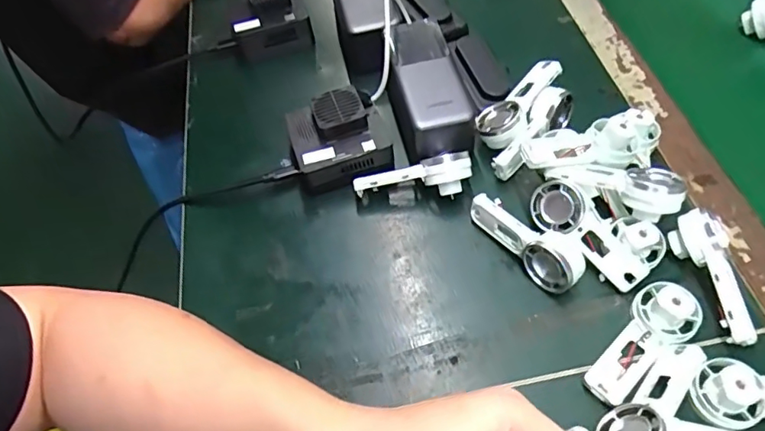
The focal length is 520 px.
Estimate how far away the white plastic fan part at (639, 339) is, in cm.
33.6
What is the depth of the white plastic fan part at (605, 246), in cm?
38.1
